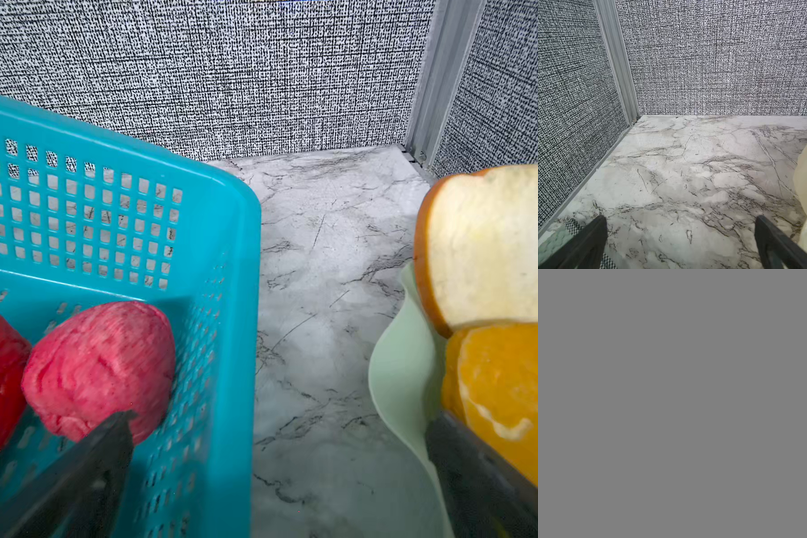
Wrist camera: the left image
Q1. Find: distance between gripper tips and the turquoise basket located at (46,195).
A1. 7.3 in, roughly.

